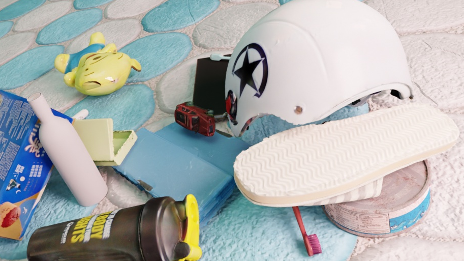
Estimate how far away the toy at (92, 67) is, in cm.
102.9
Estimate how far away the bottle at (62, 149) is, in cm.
69.5
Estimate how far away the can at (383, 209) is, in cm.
56.9
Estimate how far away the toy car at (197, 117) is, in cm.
75.9
